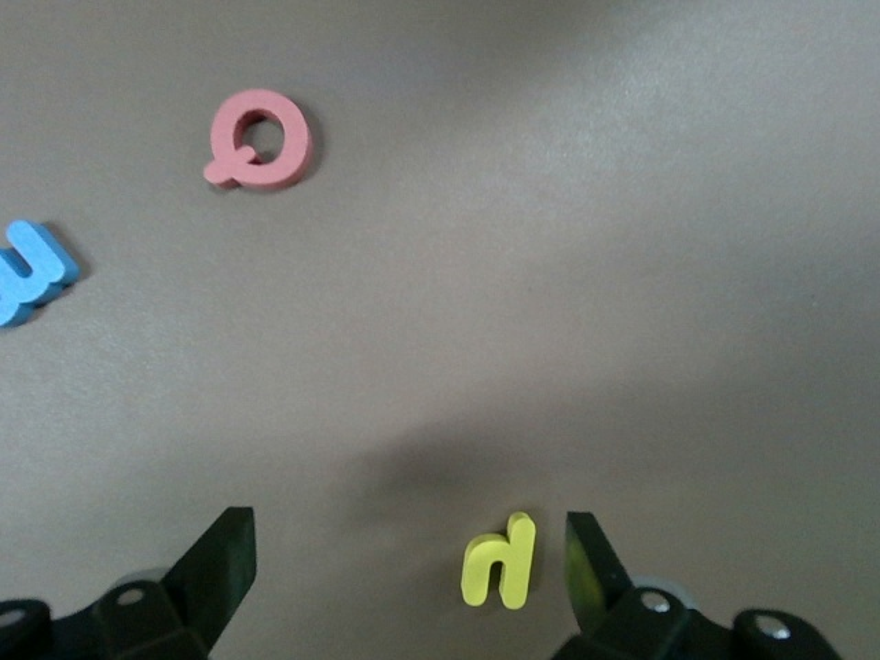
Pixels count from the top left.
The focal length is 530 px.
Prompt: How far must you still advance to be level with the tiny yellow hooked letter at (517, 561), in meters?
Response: 0.021 m.

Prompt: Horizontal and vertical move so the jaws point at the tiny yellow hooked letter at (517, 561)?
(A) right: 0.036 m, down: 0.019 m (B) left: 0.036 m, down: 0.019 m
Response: A

